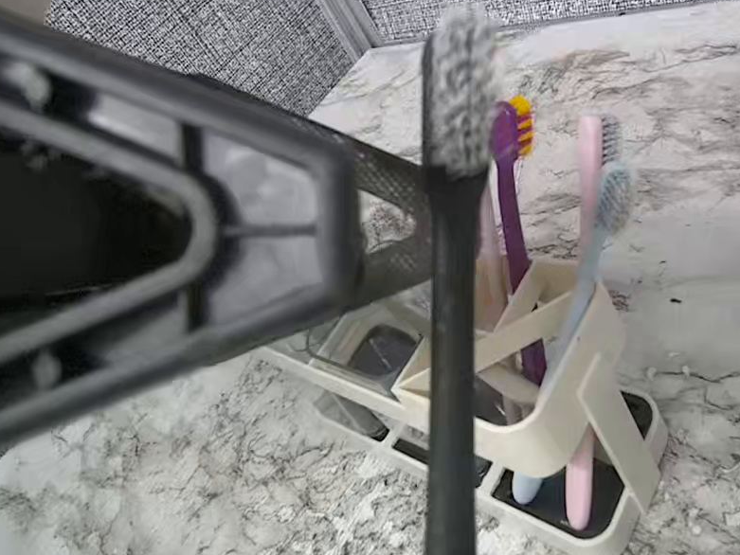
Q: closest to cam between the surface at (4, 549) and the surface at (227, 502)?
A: surface at (227, 502)
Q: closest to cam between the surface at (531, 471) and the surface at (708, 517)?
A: surface at (531, 471)
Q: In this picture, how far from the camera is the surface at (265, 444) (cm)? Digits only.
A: 50.5
